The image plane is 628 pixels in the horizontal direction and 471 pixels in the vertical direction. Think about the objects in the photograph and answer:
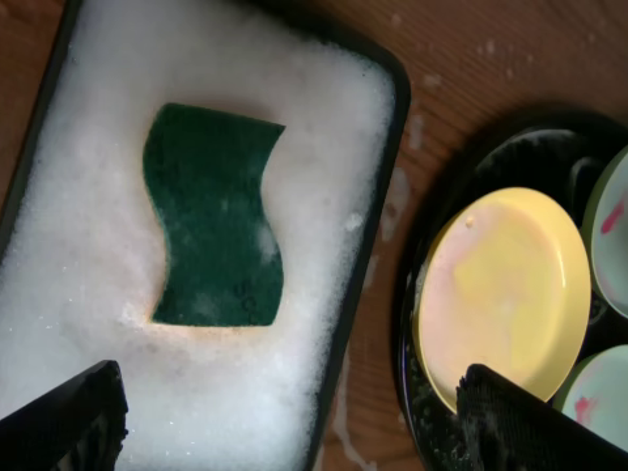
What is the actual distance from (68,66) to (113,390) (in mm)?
171

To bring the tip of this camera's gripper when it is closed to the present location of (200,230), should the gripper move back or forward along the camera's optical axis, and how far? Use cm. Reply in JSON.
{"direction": "forward", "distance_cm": 12.4}

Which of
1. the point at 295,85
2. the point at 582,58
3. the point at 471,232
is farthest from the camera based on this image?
the point at 582,58

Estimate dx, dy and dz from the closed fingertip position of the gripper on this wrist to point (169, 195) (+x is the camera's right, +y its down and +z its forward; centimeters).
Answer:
(-6.8, -5.4, 11.8)

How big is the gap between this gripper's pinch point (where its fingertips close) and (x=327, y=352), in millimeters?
164

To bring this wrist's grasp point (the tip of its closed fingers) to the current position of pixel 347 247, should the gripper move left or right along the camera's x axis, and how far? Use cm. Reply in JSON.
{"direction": "right", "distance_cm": 2.5}

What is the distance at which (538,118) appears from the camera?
1.178 feet

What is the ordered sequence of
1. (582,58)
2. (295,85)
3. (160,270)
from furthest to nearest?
(582,58) > (295,85) > (160,270)

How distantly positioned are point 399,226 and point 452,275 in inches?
2.23

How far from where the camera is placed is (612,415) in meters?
0.418

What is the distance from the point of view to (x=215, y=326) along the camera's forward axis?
0.726 feet

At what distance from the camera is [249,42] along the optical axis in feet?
0.770

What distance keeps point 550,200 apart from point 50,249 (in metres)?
0.353

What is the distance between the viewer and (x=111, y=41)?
0.670 ft

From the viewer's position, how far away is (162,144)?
0.687 ft

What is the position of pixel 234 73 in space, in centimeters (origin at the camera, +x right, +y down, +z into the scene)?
(-4.4, -8.9, 23.3)

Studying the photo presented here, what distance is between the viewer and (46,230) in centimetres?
19.6

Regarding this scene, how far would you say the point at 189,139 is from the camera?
214 mm

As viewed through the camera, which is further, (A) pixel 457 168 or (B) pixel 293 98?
(A) pixel 457 168

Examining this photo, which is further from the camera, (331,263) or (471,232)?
(471,232)

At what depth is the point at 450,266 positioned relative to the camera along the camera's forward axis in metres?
0.325

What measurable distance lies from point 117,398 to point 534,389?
0.367 metres

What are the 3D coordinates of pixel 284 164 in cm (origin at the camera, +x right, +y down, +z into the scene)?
(-1.7, -4.1, 24.6)

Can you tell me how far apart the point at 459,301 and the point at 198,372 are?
8.10 inches

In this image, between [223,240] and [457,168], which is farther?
[457,168]

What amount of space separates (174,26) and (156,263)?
0.124 m

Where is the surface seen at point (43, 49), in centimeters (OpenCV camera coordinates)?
(-14.0, -9.6, 21.1)
